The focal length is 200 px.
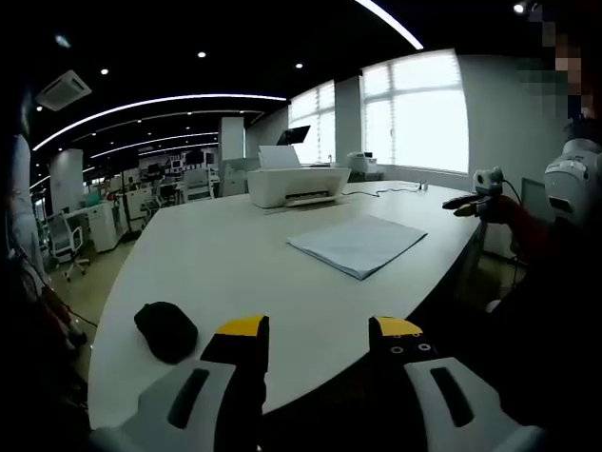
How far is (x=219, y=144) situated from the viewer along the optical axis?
5.251 m

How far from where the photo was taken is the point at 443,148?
6.271 feet

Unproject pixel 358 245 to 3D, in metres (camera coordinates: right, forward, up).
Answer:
(0.118, 0.403, -0.042)

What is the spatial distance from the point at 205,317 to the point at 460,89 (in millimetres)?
2987

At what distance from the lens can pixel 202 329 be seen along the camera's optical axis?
0.187 m

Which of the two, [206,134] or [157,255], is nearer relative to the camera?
[157,255]

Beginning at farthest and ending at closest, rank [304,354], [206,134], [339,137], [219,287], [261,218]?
[206,134] → [339,137] → [261,218] → [219,287] → [304,354]

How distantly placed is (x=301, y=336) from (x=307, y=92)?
4.884 meters

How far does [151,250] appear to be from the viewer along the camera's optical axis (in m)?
0.397

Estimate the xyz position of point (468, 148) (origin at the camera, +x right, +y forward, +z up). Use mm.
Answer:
(1946, 1604, 918)

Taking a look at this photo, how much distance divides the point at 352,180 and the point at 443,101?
177.9cm

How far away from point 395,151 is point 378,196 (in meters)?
2.046

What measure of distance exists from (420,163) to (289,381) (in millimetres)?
2837

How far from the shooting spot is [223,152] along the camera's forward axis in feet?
17.139

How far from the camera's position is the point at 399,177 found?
2550 mm

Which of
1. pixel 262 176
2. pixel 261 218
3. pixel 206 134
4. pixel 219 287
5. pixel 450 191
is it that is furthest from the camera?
pixel 206 134

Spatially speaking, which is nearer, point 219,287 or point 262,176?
point 219,287

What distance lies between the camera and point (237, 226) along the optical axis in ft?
1.859

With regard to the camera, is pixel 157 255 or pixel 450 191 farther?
pixel 450 191

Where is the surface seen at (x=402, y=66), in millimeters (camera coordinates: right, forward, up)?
(1454, 1967, 2393)

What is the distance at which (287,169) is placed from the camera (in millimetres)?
739

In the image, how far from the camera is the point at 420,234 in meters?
0.441

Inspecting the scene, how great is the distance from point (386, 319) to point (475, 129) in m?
2.643
